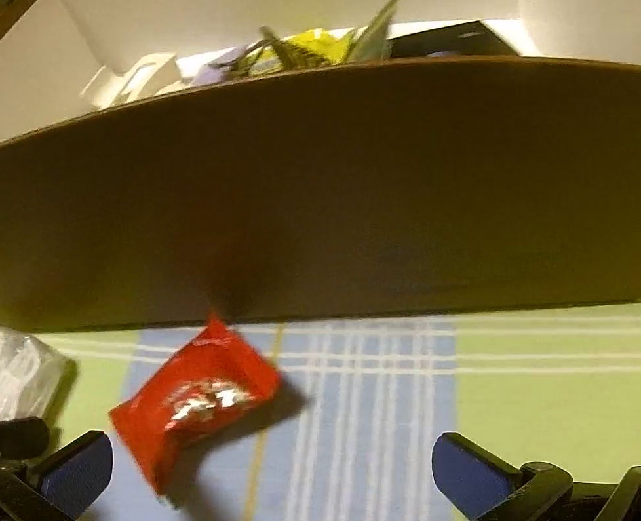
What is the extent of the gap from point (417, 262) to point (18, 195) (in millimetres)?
140

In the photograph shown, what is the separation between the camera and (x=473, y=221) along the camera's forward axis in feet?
0.49

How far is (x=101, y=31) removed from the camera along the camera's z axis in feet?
1.07

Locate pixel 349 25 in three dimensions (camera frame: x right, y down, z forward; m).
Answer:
(0.025, -0.177, 0.337)

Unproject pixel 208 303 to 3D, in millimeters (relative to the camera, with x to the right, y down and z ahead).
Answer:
(-46, 17, 196)

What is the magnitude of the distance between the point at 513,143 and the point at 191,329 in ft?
0.52

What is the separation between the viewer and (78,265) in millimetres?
175

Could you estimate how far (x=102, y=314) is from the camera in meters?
0.21

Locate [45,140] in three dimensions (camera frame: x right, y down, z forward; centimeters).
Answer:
(-7.8, -3.7, 12.3)

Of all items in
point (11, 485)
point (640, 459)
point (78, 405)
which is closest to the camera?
point (11, 485)

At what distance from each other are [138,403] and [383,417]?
9.4 cm

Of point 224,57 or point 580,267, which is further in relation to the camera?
point 224,57

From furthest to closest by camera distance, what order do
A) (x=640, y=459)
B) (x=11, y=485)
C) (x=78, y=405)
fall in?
(x=78, y=405), (x=640, y=459), (x=11, y=485)

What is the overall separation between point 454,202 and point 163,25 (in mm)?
295

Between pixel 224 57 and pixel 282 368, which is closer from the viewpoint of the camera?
pixel 282 368

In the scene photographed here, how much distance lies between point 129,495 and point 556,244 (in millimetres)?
190

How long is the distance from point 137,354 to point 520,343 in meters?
0.17

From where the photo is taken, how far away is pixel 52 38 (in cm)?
29.0

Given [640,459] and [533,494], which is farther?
[640,459]

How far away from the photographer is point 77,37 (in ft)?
1.05

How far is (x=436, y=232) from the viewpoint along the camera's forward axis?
0.508 ft

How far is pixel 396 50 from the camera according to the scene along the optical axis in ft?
0.77

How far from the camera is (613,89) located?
103mm
